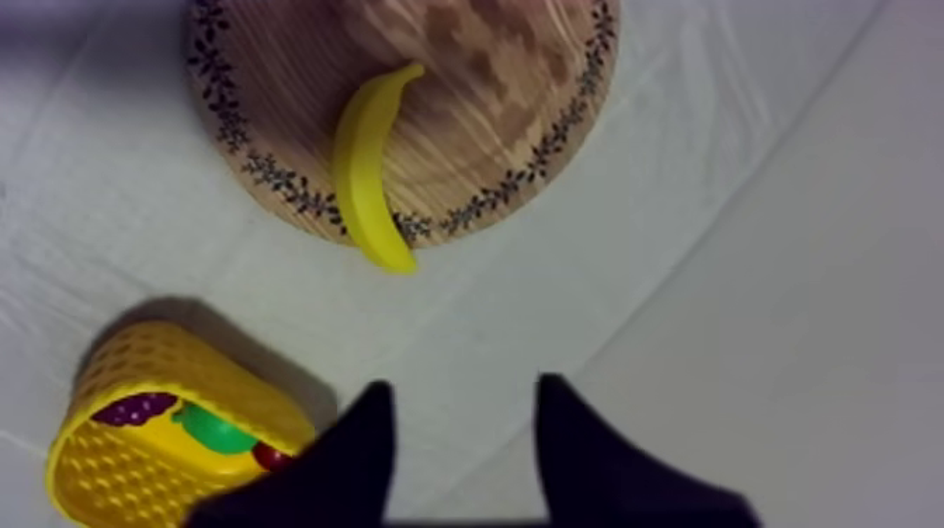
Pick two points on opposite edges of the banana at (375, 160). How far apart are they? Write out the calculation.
Physical size ≈ 12.1 cm
Opposite edges: (372, 262), (379, 77)
Apparent size = √((379 - 372)² + (262 - 77)²) = 185 px
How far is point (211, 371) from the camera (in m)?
0.32
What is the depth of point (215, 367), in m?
0.33
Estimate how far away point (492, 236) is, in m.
0.44
